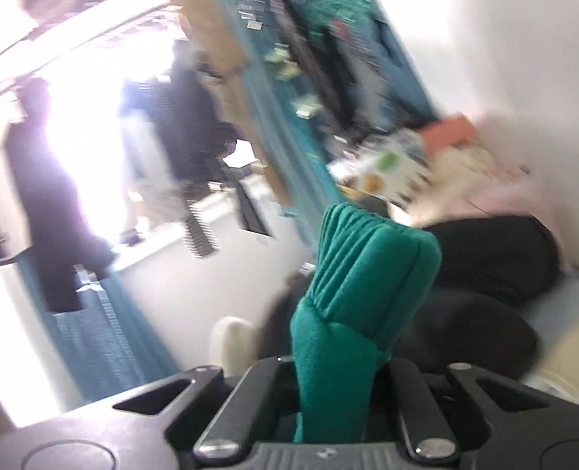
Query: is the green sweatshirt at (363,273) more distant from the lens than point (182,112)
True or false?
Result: False.
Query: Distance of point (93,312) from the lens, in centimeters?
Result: 144.4cm.
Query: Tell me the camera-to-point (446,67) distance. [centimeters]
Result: 153.2cm.
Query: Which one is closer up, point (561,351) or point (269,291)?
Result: Point (561,351).
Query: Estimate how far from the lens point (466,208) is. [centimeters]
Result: 118.6cm.
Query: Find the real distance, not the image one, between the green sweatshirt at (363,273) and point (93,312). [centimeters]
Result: 165.8cm.
